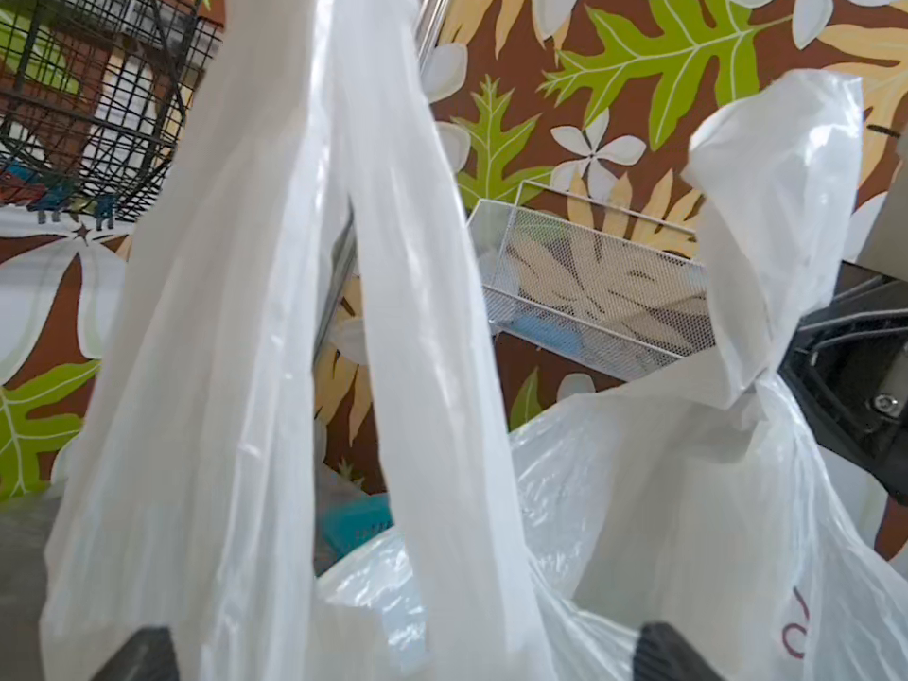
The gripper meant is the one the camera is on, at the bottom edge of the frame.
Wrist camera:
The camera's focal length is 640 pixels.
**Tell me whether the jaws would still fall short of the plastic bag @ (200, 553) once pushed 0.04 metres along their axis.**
No.

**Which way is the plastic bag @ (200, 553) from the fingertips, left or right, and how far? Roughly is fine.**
Left: 0.04 metres.

